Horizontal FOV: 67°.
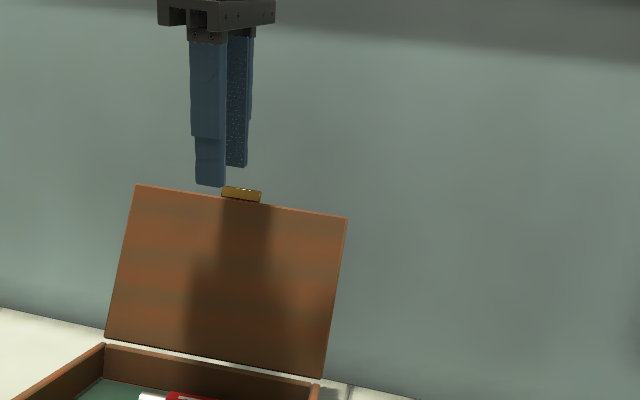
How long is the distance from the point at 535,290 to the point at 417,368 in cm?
15.4

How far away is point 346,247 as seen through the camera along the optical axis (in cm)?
55.1

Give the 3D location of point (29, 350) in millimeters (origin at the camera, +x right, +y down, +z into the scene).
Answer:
(-314, 162, 526)

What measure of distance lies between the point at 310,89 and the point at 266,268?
0.687 feet

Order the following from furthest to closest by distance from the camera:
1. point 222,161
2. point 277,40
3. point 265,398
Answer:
point 277,40 → point 265,398 → point 222,161

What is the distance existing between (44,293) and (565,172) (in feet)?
2.079

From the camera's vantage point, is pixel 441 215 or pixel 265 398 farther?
pixel 441 215

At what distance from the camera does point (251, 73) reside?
43.9 centimetres

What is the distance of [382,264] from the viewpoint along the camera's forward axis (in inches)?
21.48

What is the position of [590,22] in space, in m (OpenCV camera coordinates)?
(0.277, -0.182, 0.498)

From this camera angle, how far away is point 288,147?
0.557 m

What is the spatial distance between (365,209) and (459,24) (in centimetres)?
22.2

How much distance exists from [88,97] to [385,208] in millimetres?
384

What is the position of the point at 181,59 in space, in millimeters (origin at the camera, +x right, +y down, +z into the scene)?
(-163, -165, 573)

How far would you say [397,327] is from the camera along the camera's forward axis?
0.546 meters

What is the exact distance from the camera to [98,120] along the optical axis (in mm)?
594

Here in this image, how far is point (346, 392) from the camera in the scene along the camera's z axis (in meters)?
0.543

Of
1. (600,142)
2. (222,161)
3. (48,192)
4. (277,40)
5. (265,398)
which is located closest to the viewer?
(222,161)

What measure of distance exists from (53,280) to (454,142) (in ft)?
1.696

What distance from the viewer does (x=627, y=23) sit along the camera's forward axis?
1.616 ft

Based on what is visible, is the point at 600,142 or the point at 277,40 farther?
the point at 277,40

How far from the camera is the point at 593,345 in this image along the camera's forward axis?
513 mm

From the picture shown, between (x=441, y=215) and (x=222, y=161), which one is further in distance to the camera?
(x=441, y=215)
